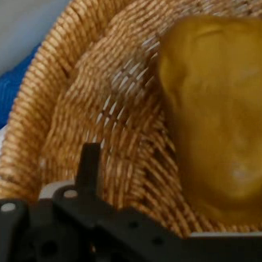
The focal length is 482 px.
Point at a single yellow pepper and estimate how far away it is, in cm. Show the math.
Pixel: (230, 130)
Opposite edges: (214, 16), (255, 224)
Span in the image = √((255 − 214)² + (224 − 16)²) = 212 px
Actual span ≈ 8.3 cm
Distance from the camera = focal length × actual span / span in the image = 482 × 8.3 / 212 = 18.9 cm
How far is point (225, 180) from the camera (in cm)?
17.9
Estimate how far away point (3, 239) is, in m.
0.109
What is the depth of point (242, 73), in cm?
18.6
